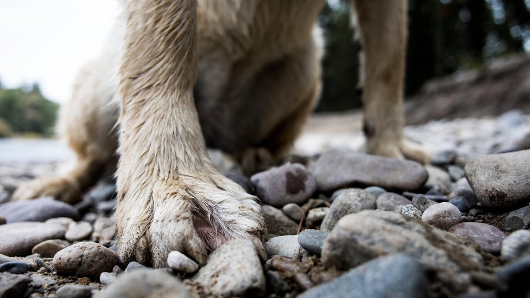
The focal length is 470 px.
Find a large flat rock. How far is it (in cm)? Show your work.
Pixel: (366, 171)
Opposite edges: (309, 168), (427, 175)
Size in the image = √((427 - 309)² + (175 - 168)²) = 118 px
True size ≈ 9.4 cm
Depth = focal length · true size / size in the image = 470 · 9.4 / 118 = 37.4 cm
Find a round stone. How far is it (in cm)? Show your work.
Pixel: (85, 260)
Opposite edges: (52, 262), (117, 258)
Size in the image = √((117 - 52)² + (262 - 258)²) = 65 px
True size ≈ 3.7 cm
Depth = focal length · true size / size in the image = 470 · 3.7 / 65 = 26.8 cm
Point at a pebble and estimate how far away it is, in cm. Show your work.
Pixel: (400, 239)
Opposite edges: (329, 234), (482, 261)
Size in the image = √((482 - 329)² + (261 - 234)²) = 155 px
True size ≈ 7.3 cm
Depth = focal length · true size / size in the image = 470 · 7.3 / 155 = 22.1 cm
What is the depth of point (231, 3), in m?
0.48
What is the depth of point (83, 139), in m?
0.52
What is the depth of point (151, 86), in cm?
33.7
